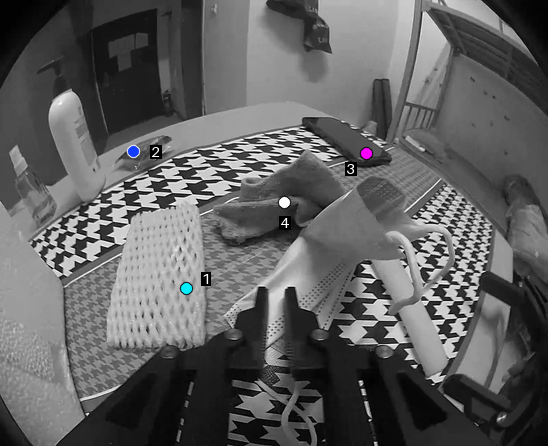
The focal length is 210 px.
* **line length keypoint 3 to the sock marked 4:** 195 mm
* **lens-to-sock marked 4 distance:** 137 mm
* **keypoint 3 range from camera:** 257 mm
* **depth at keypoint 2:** 224 mm
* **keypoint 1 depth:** 119 mm
